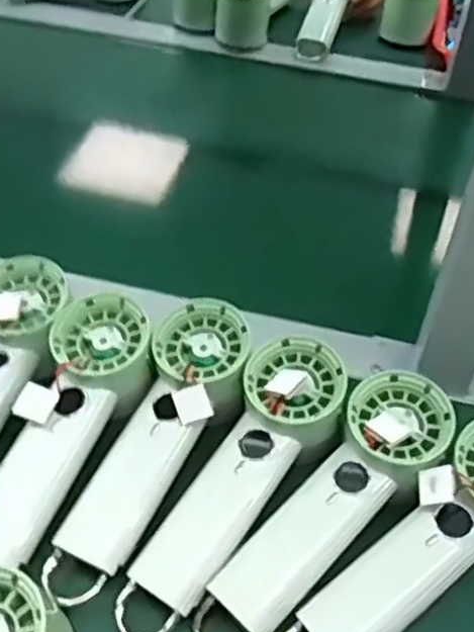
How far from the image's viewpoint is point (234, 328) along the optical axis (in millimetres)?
473

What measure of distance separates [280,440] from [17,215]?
2.152 feet

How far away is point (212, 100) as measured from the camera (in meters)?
0.904

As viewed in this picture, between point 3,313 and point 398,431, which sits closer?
point 398,431

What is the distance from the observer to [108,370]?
455mm

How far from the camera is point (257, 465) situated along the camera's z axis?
0.424 metres

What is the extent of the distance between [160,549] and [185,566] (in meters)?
0.018

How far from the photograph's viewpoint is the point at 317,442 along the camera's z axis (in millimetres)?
447

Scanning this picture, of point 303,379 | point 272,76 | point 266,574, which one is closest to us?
point 266,574

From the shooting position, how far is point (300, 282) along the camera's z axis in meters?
0.891

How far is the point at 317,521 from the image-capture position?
0.404m

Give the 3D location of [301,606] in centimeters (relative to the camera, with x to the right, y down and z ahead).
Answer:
(3.5, 15.6, 38.4)

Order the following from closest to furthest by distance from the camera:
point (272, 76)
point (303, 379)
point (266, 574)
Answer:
point (266, 574), point (303, 379), point (272, 76)

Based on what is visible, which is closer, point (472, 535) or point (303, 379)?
point (472, 535)

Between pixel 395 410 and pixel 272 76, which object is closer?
pixel 395 410

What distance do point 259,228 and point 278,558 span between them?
1.869ft

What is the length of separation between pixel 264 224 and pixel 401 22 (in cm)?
30.4

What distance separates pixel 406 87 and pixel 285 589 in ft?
2.033

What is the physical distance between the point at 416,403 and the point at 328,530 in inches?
3.87

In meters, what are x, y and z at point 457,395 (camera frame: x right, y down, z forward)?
(0.161, 0.058, 0.508)

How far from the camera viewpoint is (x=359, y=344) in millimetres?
536

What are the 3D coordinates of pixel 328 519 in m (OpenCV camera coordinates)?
(0.053, 0.116, 0.404)

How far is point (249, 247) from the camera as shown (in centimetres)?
92.1
